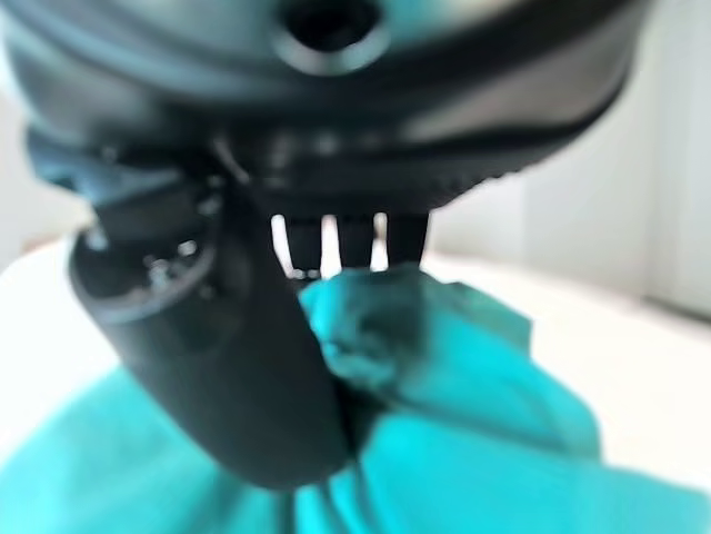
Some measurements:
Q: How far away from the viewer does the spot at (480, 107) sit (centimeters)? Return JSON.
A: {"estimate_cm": 5.4}
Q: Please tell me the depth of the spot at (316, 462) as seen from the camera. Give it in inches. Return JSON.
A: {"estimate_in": 3.7}
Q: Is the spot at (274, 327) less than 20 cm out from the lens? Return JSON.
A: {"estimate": true}
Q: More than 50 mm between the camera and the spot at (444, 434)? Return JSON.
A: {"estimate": true}
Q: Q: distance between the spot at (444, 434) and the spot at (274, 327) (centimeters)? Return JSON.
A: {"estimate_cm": 6.7}
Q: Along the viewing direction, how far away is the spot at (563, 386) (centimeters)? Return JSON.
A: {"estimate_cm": 11.7}
